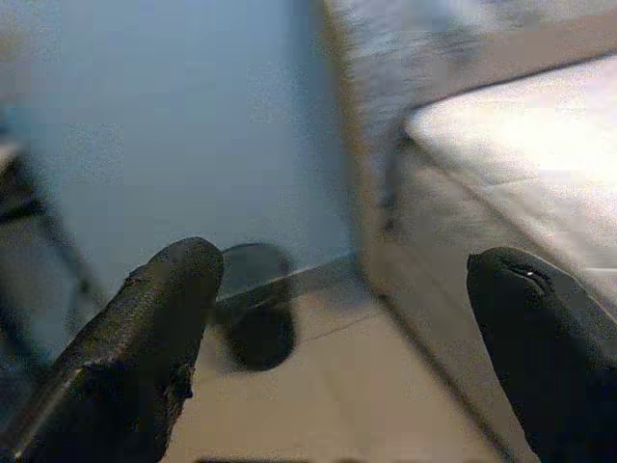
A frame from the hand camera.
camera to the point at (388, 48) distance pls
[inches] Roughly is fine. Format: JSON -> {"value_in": 30}
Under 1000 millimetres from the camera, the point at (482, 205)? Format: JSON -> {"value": true}
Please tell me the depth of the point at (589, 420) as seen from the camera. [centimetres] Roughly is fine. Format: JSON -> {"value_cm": 6}
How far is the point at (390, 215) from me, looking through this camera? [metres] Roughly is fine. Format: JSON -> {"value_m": 0.93}
